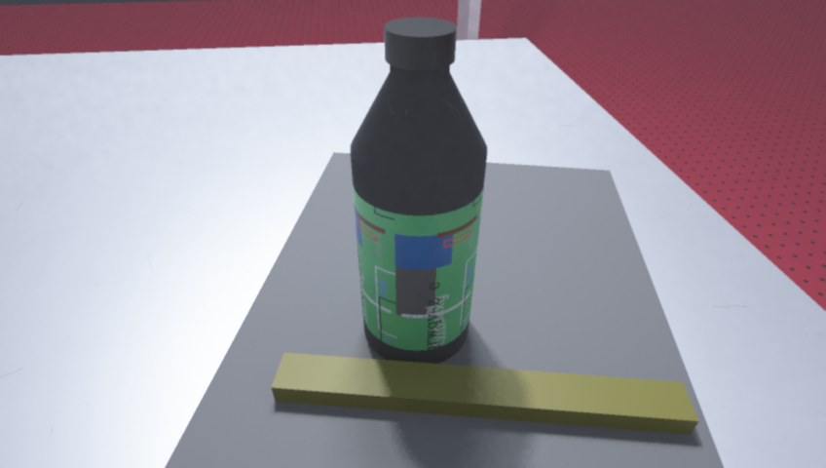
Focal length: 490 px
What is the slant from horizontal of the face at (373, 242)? 90 degrees.
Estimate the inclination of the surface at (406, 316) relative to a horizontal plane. 90 degrees.
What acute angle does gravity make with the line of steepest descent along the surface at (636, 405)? 90 degrees.
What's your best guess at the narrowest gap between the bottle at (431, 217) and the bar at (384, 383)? 0.6 cm.
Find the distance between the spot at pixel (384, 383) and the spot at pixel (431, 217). 9.8 cm.
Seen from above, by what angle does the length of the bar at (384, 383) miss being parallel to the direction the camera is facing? 85 degrees.
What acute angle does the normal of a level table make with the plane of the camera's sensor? 37 degrees.
